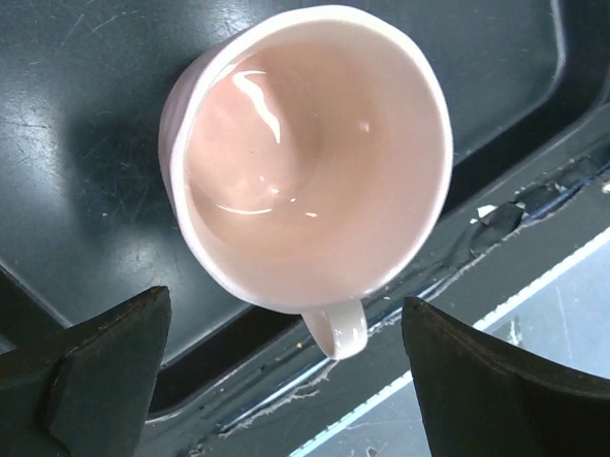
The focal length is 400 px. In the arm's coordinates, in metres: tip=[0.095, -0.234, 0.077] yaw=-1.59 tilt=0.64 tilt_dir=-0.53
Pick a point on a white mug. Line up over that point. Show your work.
White mug: pixel (379, 175)
Going straight down, the gripper lands at: (241, 246)
Offset right in the picture ~ 0.037 m
Offset up in the picture ~ 0.045 m
Picture right, in the arm's axes = (cos(yaw), sin(yaw)) = (cos(-1.59), sin(-1.59)) = (-0.019, -1.000)
Picture up, in the arm's axes = (-sin(yaw), cos(yaw)) = (1.000, -0.019)
Move = offset right * picture right + offset up * picture up = 0.037 * (-0.019, -1.000) + 0.045 * (1.000, -0.019) = (0.044, -0.038) m
Target = tip + move = (0.095, -0.234) + (0.044, -0.038) = (0.139, -0.272) m
Distance to move = sqrt(0.044**2 + (-0.038)**2) = 0.058 m
Already lined up (within 0.02 m)? 0.058 >= 0.02, so no
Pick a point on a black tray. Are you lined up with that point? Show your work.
Black tray: pixel (63, 224)
Going straight down, the gripper lands at: (241, 246)
Offset right in the picture ~ -0.080 m
Offset up in the picture ~ 0.017 m
Picture right, in the arm's axes = (cos(yaw), sin(yaw)) = (cos(-1.59), sin(-1.59)) = (-0.019, -1.000)
Picture up, in the arm's axes = (-sin(yaw), cos(yaw)) = (1.000, -0.019)
Move = offset right * picture right + offset up * picture up = -0.080 * (-0.019, -1.000) + 0.017 * (1.000, -0.019) = (0.019, 0.080) m
Target = tip + move = (0.095, -0.234) + (0.019, 0.080) = (0.114, -0.154) m
Distance to move = sqrt(0.019**2 + 0.080**2) = 0.082 m
Lined up (within 0.02 m)? 0.082 >= 0.02, so no
